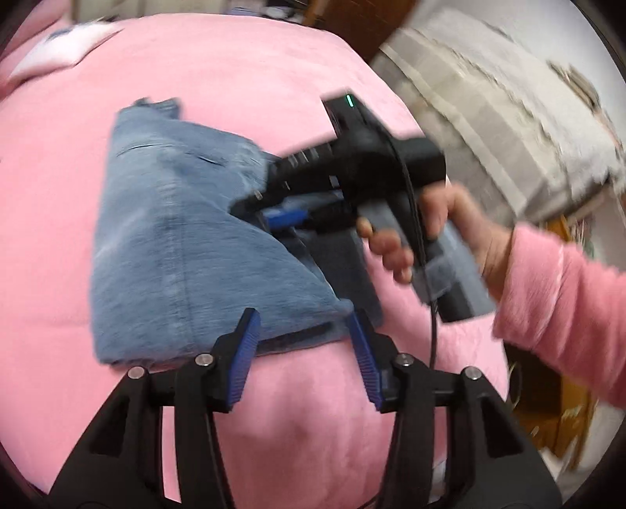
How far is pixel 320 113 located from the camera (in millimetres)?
453

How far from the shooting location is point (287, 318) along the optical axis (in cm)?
18.7

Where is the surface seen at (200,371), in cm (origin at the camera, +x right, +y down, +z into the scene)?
(-3.5, 3.7, 6.8)

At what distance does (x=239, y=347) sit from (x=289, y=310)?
10.1cm

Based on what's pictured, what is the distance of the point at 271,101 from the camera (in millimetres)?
418

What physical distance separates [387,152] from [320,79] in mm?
578

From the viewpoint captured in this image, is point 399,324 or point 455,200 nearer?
point 455,200

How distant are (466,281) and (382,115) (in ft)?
1.827

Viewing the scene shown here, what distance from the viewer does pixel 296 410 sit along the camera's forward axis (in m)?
0.204

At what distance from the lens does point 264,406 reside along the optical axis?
0.195 meters

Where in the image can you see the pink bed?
(274, 78)

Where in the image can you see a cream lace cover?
(489,102)

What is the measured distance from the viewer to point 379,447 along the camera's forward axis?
0.696ft

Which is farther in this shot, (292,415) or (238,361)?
(292,415)

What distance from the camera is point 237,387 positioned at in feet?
0.244

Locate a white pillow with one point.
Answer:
(67, 47)

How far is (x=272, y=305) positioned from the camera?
7.18 inches

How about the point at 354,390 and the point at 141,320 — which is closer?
the point at 141,320

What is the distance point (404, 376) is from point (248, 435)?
18.8 cm

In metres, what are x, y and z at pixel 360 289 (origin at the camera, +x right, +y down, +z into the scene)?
(0.065, 0.037, 0.293)
